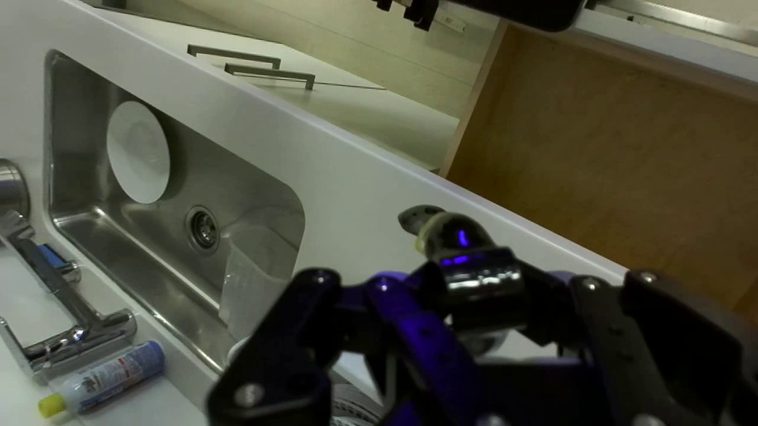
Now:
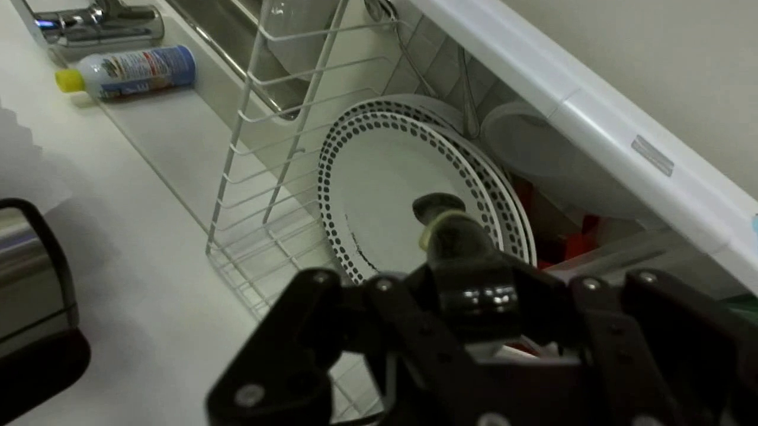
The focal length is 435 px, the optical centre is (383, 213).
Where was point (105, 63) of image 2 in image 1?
[85, 380]
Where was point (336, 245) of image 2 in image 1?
out of view
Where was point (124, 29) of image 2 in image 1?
[102, 337]
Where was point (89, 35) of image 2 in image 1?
[71, 352]
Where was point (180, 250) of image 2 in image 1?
out of view
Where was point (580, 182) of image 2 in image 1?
out of view
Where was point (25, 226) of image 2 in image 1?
out of view
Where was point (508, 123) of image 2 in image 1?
hidden
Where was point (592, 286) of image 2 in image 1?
on the gripper
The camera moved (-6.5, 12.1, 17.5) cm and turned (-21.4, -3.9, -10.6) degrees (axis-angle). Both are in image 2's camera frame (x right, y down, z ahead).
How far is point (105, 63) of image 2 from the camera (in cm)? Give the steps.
Match in image 1: (85, 380)
Lens distortion: small
Corrected for the turn = (85, 380) rotated by (21.4, 3.9, 10.6) degrees = (130, 159)
Shift in y = 159 − 63 = 96 px
Pixels from centre = 159 − 213 = -54 px
Depth = (focal length × move down − pixels from centre × move ahead) ÷ shift = (435 × 12.1 − (-54) × 17.5) ÷ 96 = (5263.5 − (-945)) ÷ 96 = 6208.5 ÷ 96 = 64.7 cm
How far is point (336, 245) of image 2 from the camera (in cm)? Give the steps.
Match in image 1: out of view, so can't triangulate
Depth ≈ 59.7 cm
